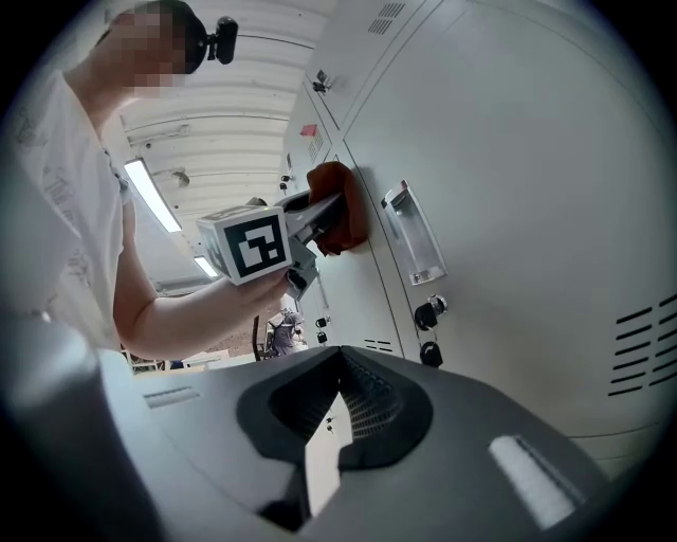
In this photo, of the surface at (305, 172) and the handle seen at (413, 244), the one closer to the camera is the handle seen at (413, 244).
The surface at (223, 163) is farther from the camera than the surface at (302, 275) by 120.5 centimeters.
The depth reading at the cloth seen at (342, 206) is 22.7 centimeters.
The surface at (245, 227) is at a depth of 12.6 centimeters.
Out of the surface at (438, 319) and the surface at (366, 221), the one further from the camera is the surface at (366, 221).
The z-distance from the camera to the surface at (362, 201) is 21.2 centimeters.
